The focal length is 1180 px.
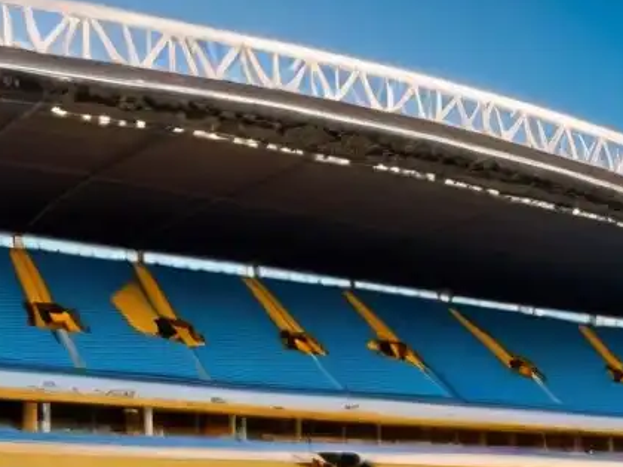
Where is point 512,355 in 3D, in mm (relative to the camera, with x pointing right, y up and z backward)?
(8711, -5266, -50496)

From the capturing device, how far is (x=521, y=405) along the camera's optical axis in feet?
151

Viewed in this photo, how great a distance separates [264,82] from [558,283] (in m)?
23.4

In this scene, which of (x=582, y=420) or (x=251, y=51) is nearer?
(x=251, y=51)

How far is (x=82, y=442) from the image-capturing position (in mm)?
34551

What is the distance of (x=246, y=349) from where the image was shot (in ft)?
138

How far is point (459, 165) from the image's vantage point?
3484 cm

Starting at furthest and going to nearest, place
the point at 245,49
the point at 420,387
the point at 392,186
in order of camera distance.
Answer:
the point at 420,387 → the point at 392,186 → the point at 245,49

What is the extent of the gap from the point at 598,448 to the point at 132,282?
20.8m

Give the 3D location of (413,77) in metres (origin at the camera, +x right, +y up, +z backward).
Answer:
(2.86, 4.33, -33.43)

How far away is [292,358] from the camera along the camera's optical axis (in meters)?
42.8

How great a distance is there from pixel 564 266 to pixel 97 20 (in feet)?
79.0

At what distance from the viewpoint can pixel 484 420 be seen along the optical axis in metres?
44.4

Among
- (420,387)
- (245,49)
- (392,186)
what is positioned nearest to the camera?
(245,49)

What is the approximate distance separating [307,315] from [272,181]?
1065 cm

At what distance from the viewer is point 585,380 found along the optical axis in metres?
50.9

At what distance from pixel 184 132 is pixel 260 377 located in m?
11.3

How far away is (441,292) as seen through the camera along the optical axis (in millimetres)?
52777

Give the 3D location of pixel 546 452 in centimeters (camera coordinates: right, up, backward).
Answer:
(935, -871, -4600)

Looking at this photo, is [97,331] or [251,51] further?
[97,331]

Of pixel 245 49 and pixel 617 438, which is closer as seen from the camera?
pixel 245 49

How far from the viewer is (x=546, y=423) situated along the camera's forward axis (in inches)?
1810

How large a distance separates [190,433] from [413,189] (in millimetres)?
10855
